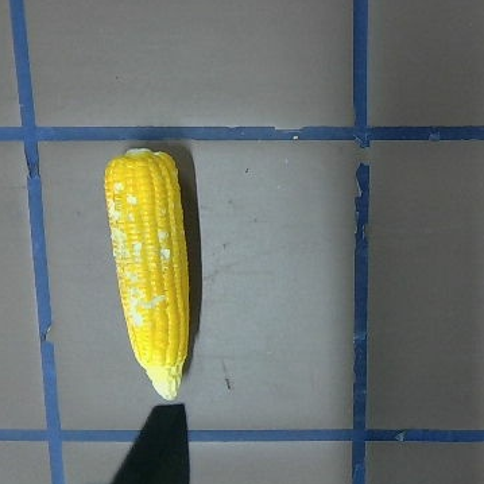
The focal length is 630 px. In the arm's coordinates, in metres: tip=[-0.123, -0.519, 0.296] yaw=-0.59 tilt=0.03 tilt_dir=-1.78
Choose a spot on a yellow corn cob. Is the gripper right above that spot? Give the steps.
Yellow corn cob: at (142, 190)
Going straight down, the gripper lands at: (339, 212)
Error right in the image ~ -0.137 m
Error up in the image ~ 0.025 m
Image right, in the arm's axes = (cos(yaw), sin(yaw)) = (cos(-0.59), sin(-0.59)) = (0.831, -0.556)
Image up, in the arm's axes = (-sin(yaw), cos(yaw)) = (0.556, 0.831)
Move = error right * image right + error up * image up = -0.137 * (0.831, -0.556) + 0.025 * (0.556, 0.831) = (-0.100, 0.097) m
Goal = tip + move = (-0.123, -0.519) + (-0.100, 0.097) = (-0.223, -0.422) m
Distance to move = sqrt((-0.100)**2 + 0.097**2) = 0.139 m
Lined up (within 0.02 m)? 0.139 >= 0.02, so no
